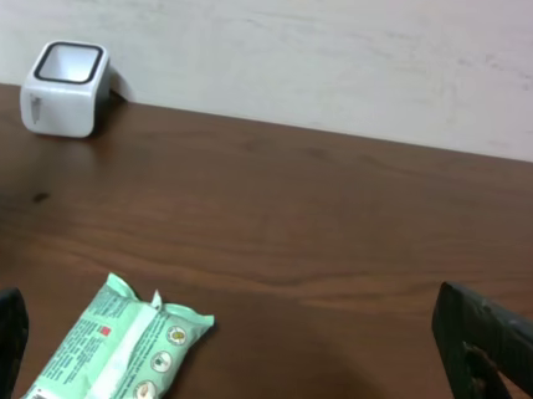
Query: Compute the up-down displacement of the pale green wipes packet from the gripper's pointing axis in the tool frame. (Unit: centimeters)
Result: 11.6 centimeters down relative to the gripper axis.
